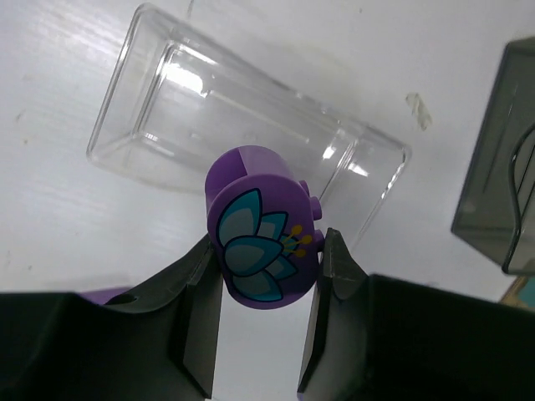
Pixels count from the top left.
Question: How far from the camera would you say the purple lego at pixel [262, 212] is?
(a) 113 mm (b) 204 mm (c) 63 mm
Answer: (a)

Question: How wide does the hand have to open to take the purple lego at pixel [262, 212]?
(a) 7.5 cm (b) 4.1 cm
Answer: (b)

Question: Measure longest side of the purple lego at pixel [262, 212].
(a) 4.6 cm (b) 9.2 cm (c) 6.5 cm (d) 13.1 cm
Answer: (c)

